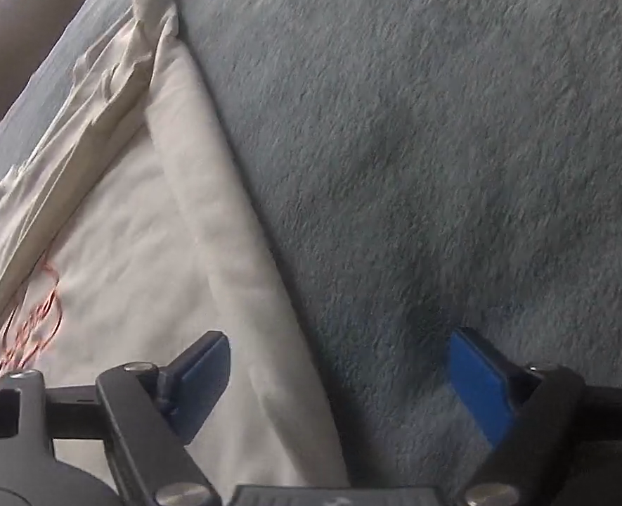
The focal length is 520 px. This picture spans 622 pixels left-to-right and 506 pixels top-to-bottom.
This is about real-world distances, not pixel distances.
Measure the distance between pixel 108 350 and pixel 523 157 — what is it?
0.222m

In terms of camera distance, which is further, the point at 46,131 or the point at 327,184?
the point at 46,131

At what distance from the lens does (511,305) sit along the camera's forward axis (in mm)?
136

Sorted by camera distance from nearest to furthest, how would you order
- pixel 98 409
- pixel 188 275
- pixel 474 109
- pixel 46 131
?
pixel 98 409
pixel 474 109
pixel 188 275
pixel 46 131

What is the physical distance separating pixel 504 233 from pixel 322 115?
0.102 m

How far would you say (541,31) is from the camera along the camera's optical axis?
0.156 metres

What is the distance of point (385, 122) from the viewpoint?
190mm

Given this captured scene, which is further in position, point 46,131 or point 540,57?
point 46,131

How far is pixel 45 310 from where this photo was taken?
0.348 metres

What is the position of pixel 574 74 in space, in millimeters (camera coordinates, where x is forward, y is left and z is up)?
(143, -82, 55)

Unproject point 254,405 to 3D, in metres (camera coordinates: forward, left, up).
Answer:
(0.185, 0.021, -0.055)

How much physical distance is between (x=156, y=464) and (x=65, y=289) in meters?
0.301

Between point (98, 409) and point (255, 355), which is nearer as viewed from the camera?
point (98, 409)

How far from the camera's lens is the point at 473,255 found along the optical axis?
0.490 ft

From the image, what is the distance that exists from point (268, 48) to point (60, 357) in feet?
0.737

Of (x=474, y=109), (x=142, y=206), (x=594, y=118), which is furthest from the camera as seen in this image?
(x=142, y=206)

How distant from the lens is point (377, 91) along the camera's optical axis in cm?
19.9

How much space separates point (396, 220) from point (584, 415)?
0.337 ft

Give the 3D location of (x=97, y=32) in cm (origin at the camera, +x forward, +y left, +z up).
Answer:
(54.9, 25.7, 25.6)

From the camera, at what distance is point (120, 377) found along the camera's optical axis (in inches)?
3.68

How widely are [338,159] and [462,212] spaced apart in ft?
0.201

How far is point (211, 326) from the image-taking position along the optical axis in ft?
0.702

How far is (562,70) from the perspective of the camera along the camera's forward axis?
14.7 cm
